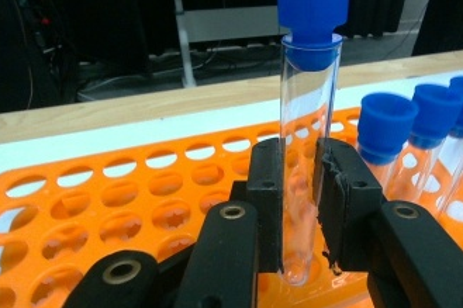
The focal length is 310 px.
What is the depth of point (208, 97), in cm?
37.2
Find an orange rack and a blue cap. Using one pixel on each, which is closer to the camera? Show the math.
Orange rack: pixel (65, 211), depth ≈ 15.2 cm
Blue cap: pixel (389, 110), depth ≈ 9.2 cm
Depths: 9.2 < 15.2
Answer: blue cap
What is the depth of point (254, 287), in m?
0.05
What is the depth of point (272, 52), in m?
2.12
